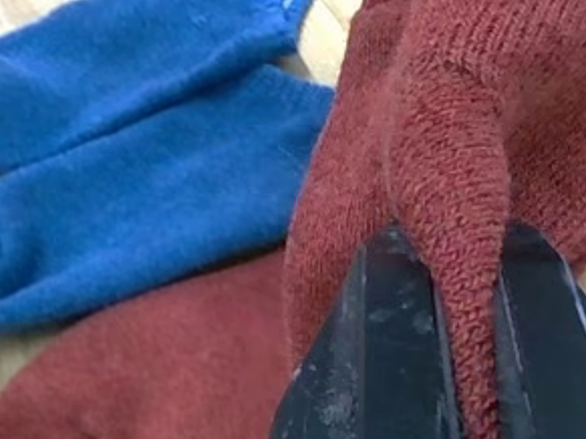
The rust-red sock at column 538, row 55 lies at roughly 0.09 metres from the camera.
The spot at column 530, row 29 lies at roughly 0.09 metres from the camera.
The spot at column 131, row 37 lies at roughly 0.34 metres from the camera.
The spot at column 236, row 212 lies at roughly 0.28 metres from the camera.
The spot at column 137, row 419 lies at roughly 0.25 metres from the camera.
